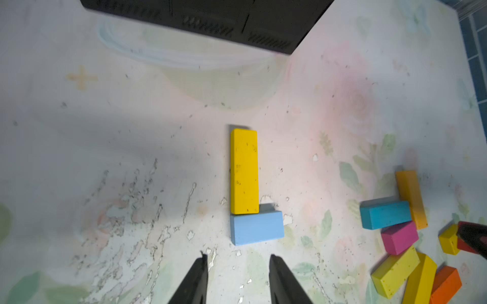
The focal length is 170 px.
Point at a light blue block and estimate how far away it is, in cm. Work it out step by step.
Pixel: (257, 228)
Opposite edges: (230, 230), (283, 225)
Span in the image = √((283 − 230)² + (230 − 225)²) = 53 px
Actual span ≈ 6.1 cm
Distance from the camera = focal length × actual span / span in the image = 170 × 6.1 / 53 = 19.6 cm
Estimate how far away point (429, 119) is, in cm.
35.0
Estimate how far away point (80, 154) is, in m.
0.16
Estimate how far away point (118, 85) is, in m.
0.18
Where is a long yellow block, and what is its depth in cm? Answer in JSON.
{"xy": [244, 170], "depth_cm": 19.2}
